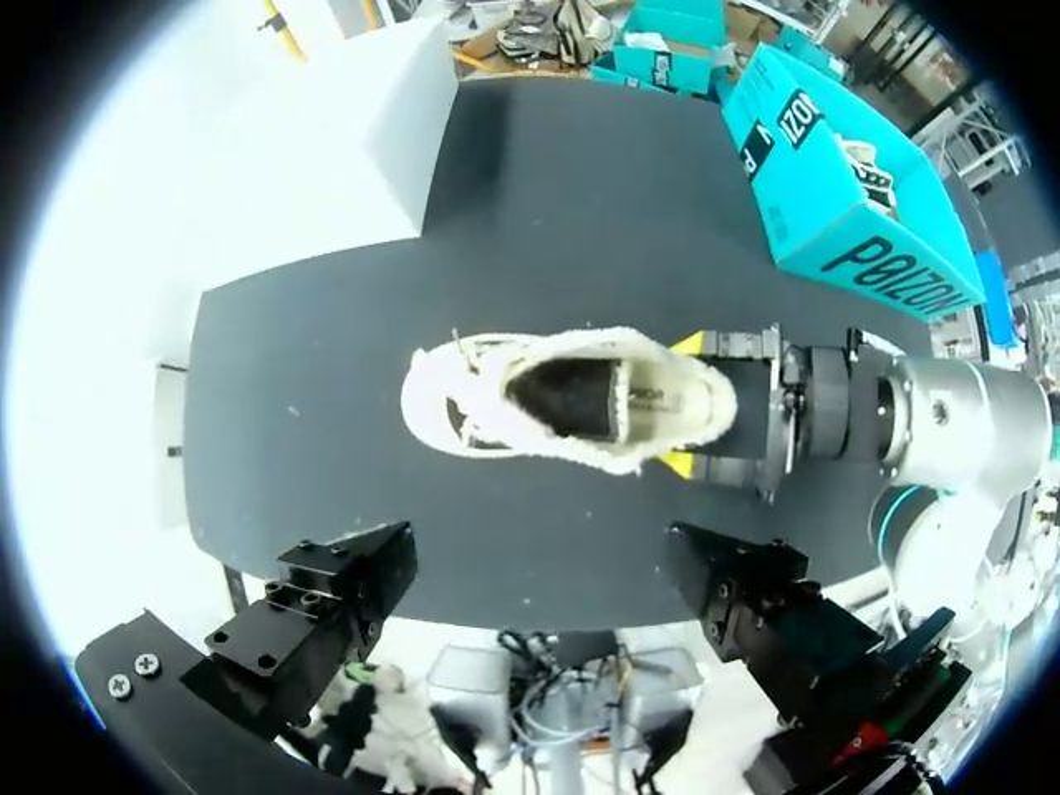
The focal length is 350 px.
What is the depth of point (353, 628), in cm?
6.1
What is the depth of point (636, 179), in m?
0.317
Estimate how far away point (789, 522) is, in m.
0.290
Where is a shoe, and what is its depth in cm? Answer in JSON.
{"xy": [602, 398], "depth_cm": 22.5}
